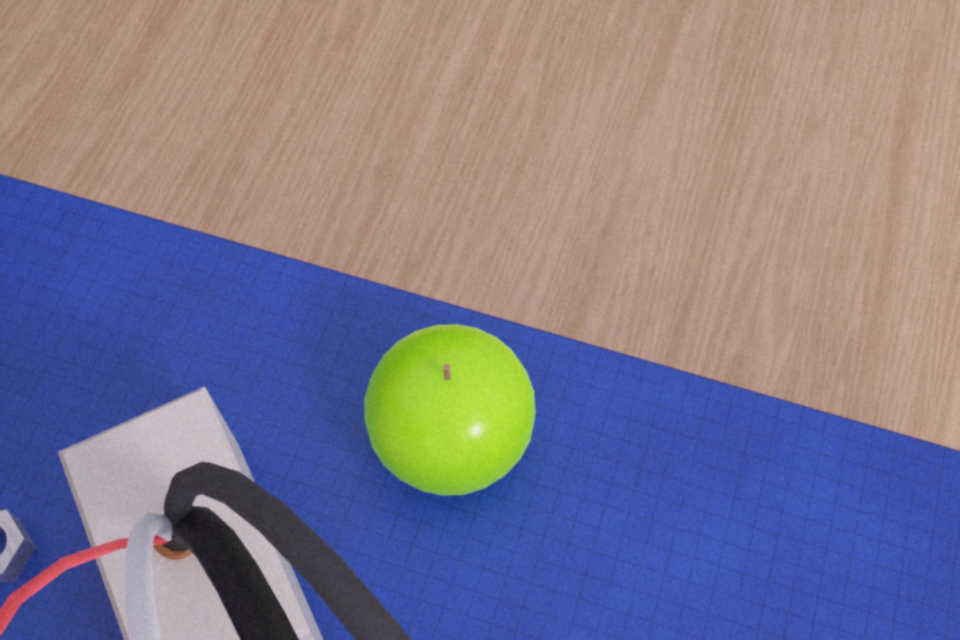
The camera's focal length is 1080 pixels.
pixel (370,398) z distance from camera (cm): 41.8
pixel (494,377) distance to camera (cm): 40.8
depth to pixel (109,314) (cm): 48.7
